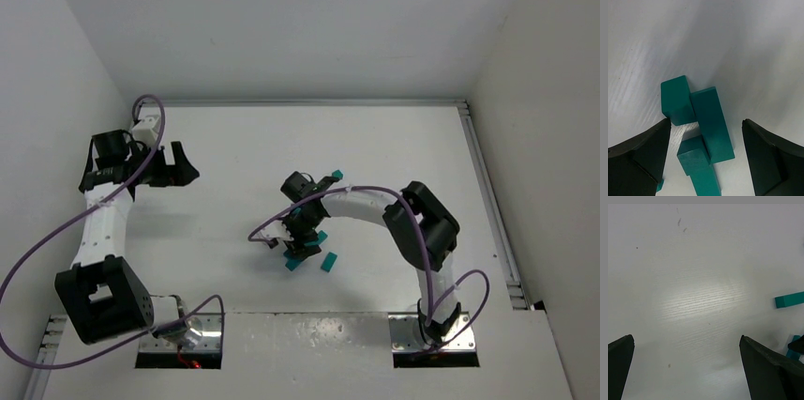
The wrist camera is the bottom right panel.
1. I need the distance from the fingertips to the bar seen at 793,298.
0.329m.
